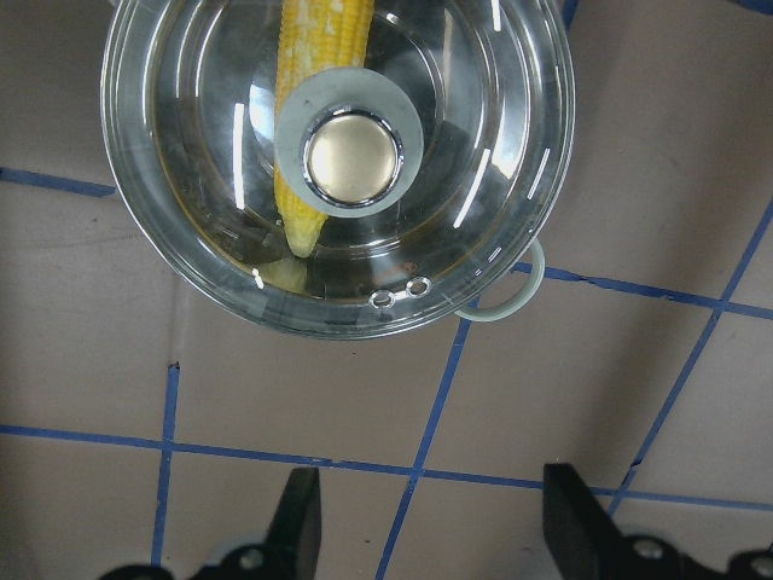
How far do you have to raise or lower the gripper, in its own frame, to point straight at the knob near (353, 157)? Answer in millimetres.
Up: 107 mm.
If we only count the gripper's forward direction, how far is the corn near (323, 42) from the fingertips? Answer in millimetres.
~162 mm.
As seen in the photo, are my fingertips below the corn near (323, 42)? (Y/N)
Y.
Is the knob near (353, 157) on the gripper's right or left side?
Left.
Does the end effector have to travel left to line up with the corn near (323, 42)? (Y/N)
Y.
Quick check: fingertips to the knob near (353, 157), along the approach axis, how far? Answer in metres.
~0.085 m.
